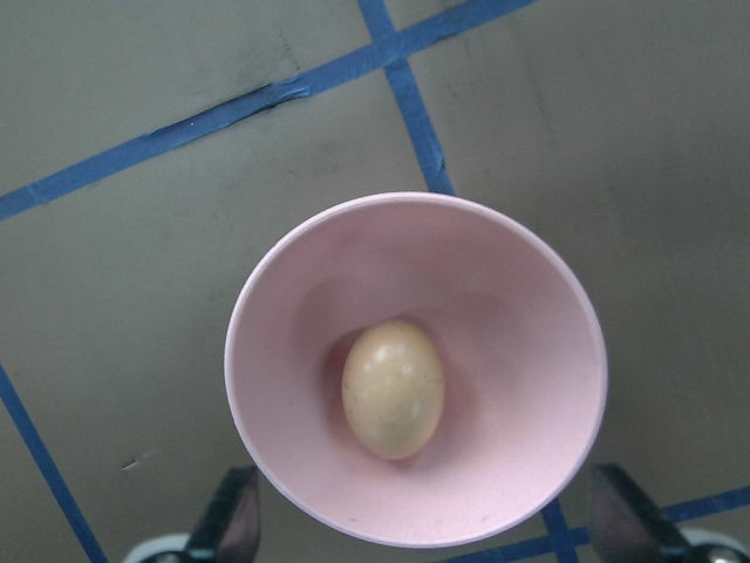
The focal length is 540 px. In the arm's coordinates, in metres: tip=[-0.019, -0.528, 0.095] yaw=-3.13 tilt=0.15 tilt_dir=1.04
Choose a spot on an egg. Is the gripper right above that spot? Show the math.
Egg: at (394, 378)
Spot straight below the gripper: (420, 397)
Error right in the image: about -0.010 m
Error up in the image: about 0.008 m
Image right, in the arm's axes = (cos(yaw), sin(yaw)) = (cos(-3.13), sin(-3.13)) = (-1.000, -0.012)
Image up, in the arm's axes = (-sin(yaw), cos(yaw)) = (0.012, -1.000)
Move = error right * image right + error up * image up = -0.010 * (-1.000, -0.012) + 0.008 * (0.012, -1.000) = (0.010, -0.008) m
Target = tip + move = (-0.019, -0.528) + (0.010, -0.008) = (-0.009, -0.536) m
Distance to move = sqrt(0.010^2 + (-0.008)^2) = 0.013 m
Lined up (within 0.02 m)? 0.013 < 0.02, so yes
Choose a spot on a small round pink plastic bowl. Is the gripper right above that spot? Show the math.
Small round pink plastic bowl: at (441, 263)
Spot straight below the gripper: (420, 397)
Error right in the image: about 0.009 m
Error up in the image: about 0.049 m
Image right, in the arm's axes = (cos(yaw), sin(yaw)) = (cos(-3.13), sin(-3.13)) = (-1.000, -0.012)
Image up, in the arm's axes = (-sin(yaw), cos(yaw)) = (0.012, -1.000)
Move = error right * image right + error up * image up = 0.009 * (-1.000, -0.012) + 0.049 * (0.012, -1.000) = (-0.008, -0.049) m
Target = tip + move = (-0.019, -0.528) + (-0.008, -0.049) = (-0.027, -0.577) m
Distance to move = sqrt((-0.008)^2 + (-0.049)^2) = 0.050 m
Lined up (within 0.02 m)? 0.050 >= 0.02, so no
